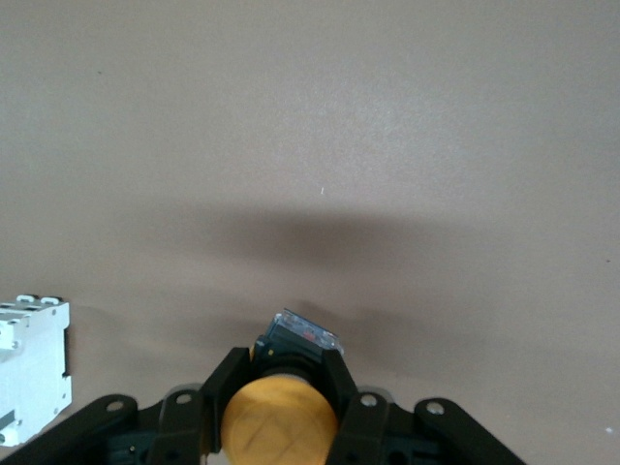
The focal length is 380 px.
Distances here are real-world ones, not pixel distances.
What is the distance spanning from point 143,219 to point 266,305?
94mm

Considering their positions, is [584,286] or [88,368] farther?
[88,368]

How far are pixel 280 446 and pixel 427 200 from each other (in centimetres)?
15.3

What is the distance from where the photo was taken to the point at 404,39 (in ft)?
0.68

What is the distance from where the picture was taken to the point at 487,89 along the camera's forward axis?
0.21 m

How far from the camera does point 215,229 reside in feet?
0.76

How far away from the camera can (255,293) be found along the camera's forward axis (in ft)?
0.77

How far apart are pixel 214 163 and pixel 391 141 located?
105 mm

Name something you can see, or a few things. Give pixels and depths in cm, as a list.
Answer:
- yellow button (279, 423): 11.7 cm

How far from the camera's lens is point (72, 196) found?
0.771ft

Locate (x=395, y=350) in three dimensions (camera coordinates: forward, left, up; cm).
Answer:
(23.1, -5.1, -7.2)

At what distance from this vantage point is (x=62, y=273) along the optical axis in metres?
0.24

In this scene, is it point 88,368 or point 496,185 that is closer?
point 496,185

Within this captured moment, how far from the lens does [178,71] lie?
0.22 m

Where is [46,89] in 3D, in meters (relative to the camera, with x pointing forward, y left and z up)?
(0.227, 0.163, 0.089)

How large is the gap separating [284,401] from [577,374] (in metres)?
0.20

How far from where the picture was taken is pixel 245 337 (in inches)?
9.34

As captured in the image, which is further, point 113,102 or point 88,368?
point 88,368
